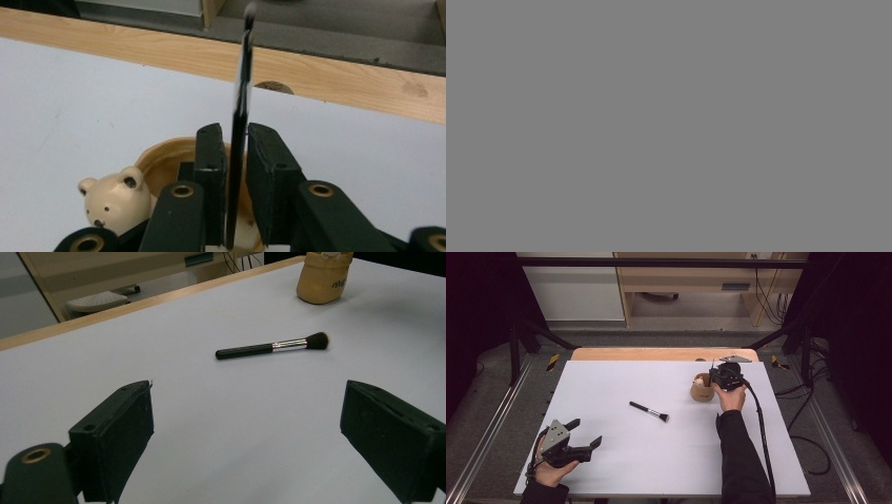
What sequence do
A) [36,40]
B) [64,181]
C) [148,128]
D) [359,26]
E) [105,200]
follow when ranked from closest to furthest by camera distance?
[105,200] → [64,181] → [148,128] → [36,40] → [359,26]

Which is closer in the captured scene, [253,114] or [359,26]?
[253,114]

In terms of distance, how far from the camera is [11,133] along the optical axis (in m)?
0.258

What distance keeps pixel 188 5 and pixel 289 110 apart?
1294 millimetres

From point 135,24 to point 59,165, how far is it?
141.8 centimetres

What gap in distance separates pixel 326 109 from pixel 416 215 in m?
0.111

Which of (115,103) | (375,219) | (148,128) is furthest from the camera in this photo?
(115,103)

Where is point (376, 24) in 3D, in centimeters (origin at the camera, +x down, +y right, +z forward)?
(-52.1, 78.9, 146.8)

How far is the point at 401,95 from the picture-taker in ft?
1.002

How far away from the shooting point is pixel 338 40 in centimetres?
138.9

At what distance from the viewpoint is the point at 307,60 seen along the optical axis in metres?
0.348

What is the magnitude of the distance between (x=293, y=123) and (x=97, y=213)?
0.671 feet

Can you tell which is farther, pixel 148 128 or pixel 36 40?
pixel 36 40

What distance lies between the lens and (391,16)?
151.5cm

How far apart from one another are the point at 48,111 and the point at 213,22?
1.364 meters

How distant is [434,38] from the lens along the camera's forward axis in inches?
54.36

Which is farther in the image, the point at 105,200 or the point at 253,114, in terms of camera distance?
the point at 253,114

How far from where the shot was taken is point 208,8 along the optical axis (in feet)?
4.649

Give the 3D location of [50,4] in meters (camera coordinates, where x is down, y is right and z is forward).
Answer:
(-0.585, -0.830, 1.297)

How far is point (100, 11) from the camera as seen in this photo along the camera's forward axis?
60.45 inches

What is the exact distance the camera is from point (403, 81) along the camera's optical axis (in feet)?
1.047

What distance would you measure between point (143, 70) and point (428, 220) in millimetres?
290

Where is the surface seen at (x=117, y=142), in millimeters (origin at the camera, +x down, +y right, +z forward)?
(15, -96, 249)
